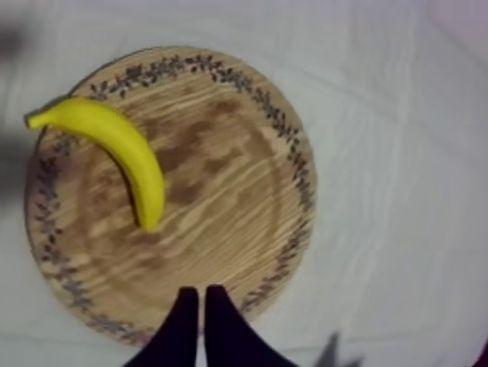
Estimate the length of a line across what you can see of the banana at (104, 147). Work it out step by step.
Physical span ~ 13.1 cm
Edges: (56, 104), (163, 199)
Span in pixels = sqrt((163 - 56)**2 + (199 - 104)**2) = 143 px
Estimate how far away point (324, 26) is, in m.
0.42
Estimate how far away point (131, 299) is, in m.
0.37
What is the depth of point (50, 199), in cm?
33.2
